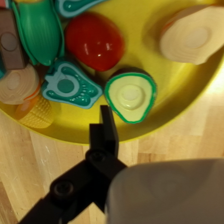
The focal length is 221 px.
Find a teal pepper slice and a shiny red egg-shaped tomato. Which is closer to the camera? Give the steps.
Teal pepper slice: pixel (70, 86), depth ≈ 21.8 cm
Shiny red egg-shaped tomato: pixel (94, 40), depth ≈ 18.9 cm
Comparison: 18.9 < 21.8
Closer: shiny red egg-shaped tomato
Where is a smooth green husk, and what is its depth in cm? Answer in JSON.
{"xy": [41, 31], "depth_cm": 18.8}
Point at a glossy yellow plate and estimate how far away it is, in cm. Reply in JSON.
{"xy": [179, 93], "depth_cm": 22.2}
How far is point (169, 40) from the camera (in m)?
0.180
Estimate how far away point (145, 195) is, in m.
0.068
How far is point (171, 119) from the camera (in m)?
0.219
